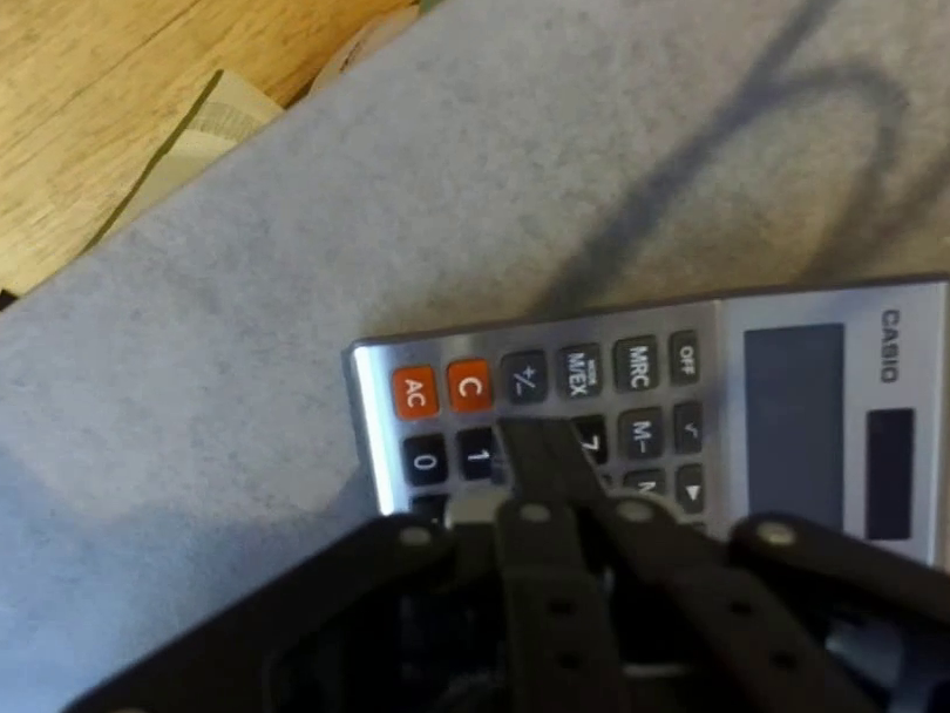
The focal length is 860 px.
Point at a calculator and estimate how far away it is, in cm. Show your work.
Pixel: (752, 399)
Edges: (349, 394), (943, 419)
Size in pixels = sqrt((943 - 349)^2 + (419 - 394)^2) = 595 px
True size ≈ 14.7 cm
Depth = focal length * true size / size in pixels = 860 * 14.7 / 595 = 21.2 cm
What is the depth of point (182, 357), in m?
0.231
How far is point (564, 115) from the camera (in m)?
0.212
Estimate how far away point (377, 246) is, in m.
0.222
